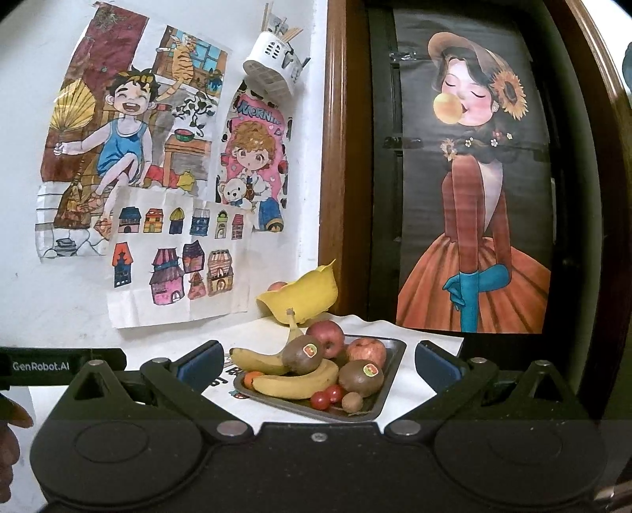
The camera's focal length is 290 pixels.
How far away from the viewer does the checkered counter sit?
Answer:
I can't see the checkered counter here.
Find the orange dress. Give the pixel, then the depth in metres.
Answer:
(474,197), 0.923m
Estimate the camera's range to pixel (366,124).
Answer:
Roughly 0.959m from the viewpoint.
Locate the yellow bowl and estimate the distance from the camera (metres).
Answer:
(302,298), 0.667m
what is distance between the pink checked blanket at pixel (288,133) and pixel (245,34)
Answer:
The camera can't see the pink checked blanket from here.
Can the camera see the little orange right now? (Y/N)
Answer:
Y
